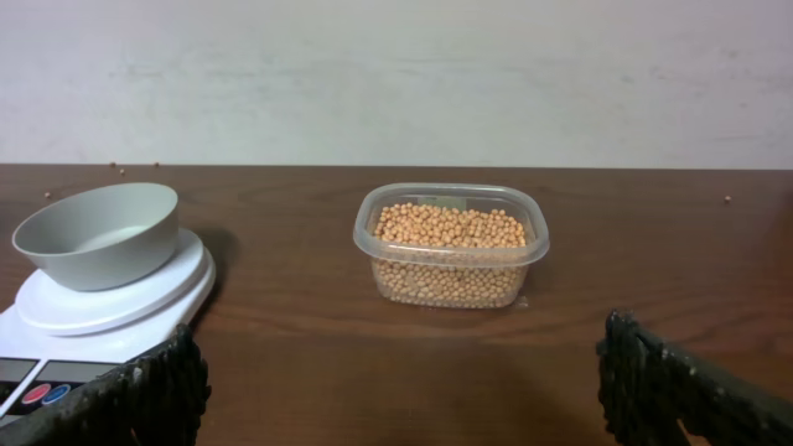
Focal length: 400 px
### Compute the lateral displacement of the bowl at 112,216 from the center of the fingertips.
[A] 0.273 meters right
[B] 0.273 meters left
[B]

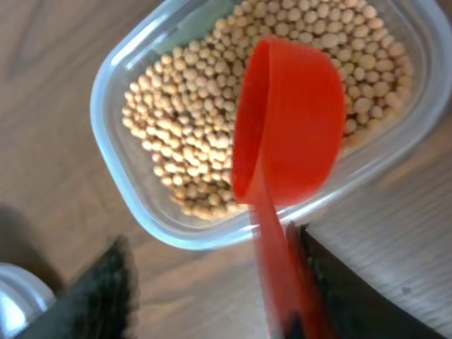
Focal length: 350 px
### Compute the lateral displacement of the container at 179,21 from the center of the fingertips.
0.011 meters left

